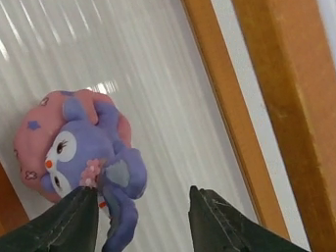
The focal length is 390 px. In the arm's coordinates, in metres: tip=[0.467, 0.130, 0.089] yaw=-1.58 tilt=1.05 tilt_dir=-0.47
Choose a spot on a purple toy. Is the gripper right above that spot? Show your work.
Purple toy: at (78, 153)
Spot straight below the gripper: (137, 175)
Gap right in the image ≈ -0.016 m
Gap up in the image ≈ 0.008 m
Image right, in the arm's axes = (cos(yaw), sin(yaw)) = (cos(-1.58), sin(-1.58)) = (-0.009, -1.000)
Image up, in the arm's axes = (-sin(yaw), cos(yaw)) = (1.000, -0.009)
Move = gap right × image right + gap up × image up = -0.016 × (-0.009, -1.000) + 0.008 × (1.000, -0.009) = (0.008, 0.016) m
Goal = tip + move = (0.467, 0.130) + (0.008, 0.016) = (0.475, 0.146) m
Distance to move = √(0.008² + 0.016²) = 0.018 m
Lined up (within 0.02 m)? 0.018 < 0.02, so yes
